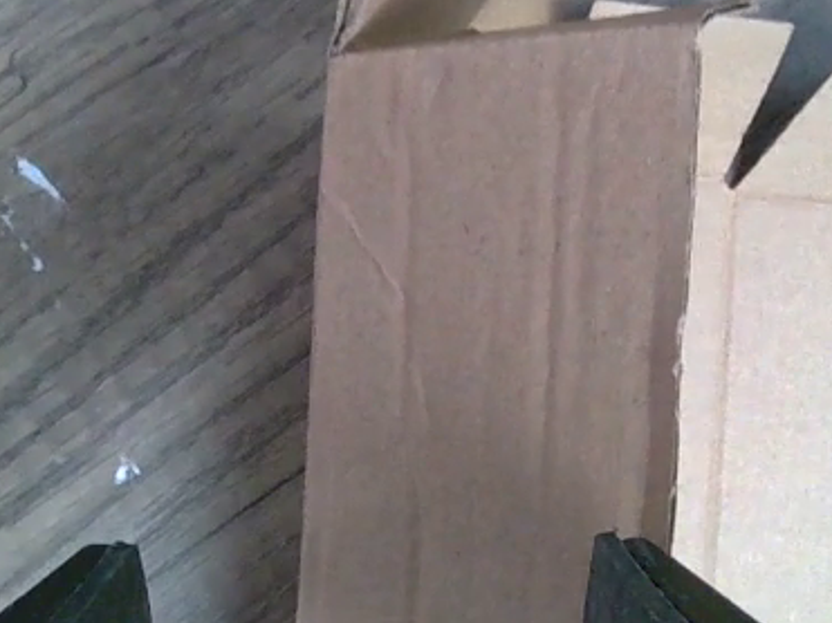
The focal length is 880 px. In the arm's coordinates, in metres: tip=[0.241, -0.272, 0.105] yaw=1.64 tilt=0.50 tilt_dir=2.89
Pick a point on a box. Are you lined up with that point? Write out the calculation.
Box: at (530, 214)
Going straight down, the gripper lands at: (348, 554)
Offset right in the picture ≈ 0.020 m
Offset up in the picture ≈ 0.042 m
Picture right, in the arm's axes = (cos(yaw), sin(yaw)) = (cos(1.64), sin(1.64)) = (-0.069, 0.998)
Picture up, in the arm's axes = (-sin(yaw), cos(yaw)) = (-0.998, -0.069)
Move = offset right × picture right + offset up × picture up = 0.020 × (-0.069, 0.998) + 0.042 × (-0.998, -0.069) = (-0.043, 0.017) m
Goal = tip + move = (0.241, -0.272) + (-0.043, 0.017) = (0.198, -0.255) m
Length of the move = √((-0.043)² + 0.017²) = 0.046 m
Lined up (within 0.02 m)? 0.046 ≥ 0.02, so no
